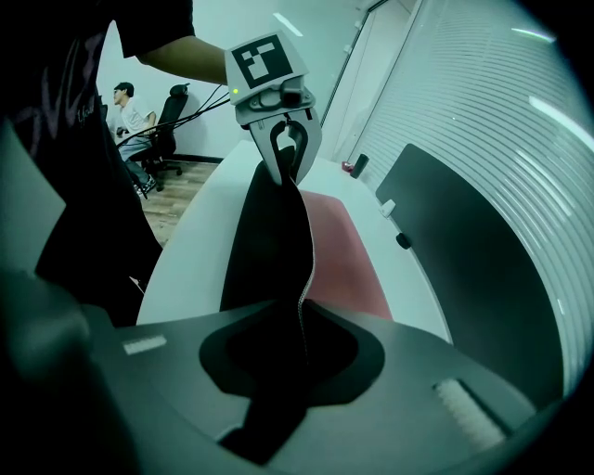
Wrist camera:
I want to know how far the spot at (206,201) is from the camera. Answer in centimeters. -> 26 centimeters
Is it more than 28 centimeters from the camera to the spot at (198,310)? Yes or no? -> No
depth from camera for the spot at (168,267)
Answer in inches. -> 6 inches
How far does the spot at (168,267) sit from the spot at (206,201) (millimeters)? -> 155 millimeters
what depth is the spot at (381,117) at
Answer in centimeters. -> 51 centimeters
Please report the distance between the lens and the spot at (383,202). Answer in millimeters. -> 475 millimeters
